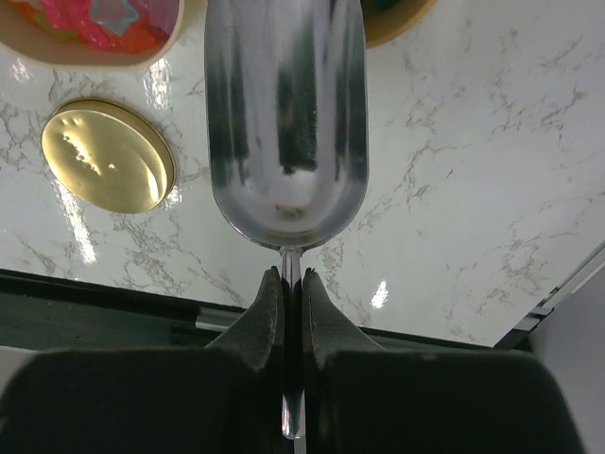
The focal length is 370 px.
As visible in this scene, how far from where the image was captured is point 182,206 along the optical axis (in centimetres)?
27.8

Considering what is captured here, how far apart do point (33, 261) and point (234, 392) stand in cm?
38.2

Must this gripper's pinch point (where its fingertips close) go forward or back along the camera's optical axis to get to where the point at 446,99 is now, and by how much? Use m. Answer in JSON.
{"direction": "forward", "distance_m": 0.059}

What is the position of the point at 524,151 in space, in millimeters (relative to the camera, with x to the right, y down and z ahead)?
(138, -47, 226)

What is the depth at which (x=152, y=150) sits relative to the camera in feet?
0.764

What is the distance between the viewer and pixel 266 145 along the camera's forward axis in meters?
0.119

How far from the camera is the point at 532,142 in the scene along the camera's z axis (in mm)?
222

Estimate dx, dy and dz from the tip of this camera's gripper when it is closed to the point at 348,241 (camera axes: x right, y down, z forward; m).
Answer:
(0.039, -0.010, 0.141)

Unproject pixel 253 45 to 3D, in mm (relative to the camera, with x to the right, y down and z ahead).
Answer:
(-14, -56, 113)

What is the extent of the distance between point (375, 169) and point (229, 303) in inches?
7.86

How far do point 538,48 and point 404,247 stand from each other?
15.4 cm

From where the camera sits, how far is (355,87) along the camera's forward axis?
0.122 meters

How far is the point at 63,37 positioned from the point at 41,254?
0.748 ft

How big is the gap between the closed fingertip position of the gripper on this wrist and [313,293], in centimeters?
3.3

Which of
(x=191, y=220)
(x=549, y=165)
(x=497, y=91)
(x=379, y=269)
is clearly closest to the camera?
(x=497, y=91)

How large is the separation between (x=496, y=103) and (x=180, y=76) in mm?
181

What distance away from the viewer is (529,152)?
0.743 ft

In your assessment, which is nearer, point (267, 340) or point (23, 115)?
point (267, 340)

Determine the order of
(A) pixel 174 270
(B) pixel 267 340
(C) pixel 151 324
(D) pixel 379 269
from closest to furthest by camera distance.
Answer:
1. (B) pixel 267 340
2. (D) pixel 379 269
3. (A) pixel 174 270
4. (C) pixel 151 324

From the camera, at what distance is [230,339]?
8.3 cm

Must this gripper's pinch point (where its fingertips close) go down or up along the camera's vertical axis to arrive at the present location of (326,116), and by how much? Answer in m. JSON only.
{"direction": "up", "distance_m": 0.056}

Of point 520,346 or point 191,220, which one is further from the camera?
point 520,346

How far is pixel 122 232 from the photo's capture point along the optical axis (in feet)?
0.991

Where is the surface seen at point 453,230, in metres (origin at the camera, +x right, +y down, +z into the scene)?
(0.114, 0.002, 0.275)

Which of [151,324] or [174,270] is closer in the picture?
[174,270]

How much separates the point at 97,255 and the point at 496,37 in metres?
0.335

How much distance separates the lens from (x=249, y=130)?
11.9 cm
